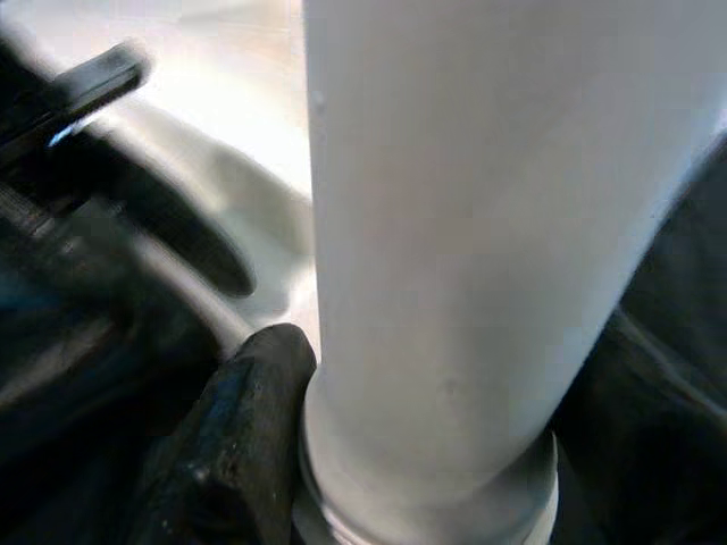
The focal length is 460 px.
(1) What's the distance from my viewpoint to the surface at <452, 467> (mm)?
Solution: 63
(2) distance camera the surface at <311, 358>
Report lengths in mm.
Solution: 85
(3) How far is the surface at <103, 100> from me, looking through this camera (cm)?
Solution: 13.9
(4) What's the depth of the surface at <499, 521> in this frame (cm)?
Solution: 6.6
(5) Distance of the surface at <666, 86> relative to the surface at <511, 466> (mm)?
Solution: 52
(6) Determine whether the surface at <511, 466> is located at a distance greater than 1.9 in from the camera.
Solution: Yes
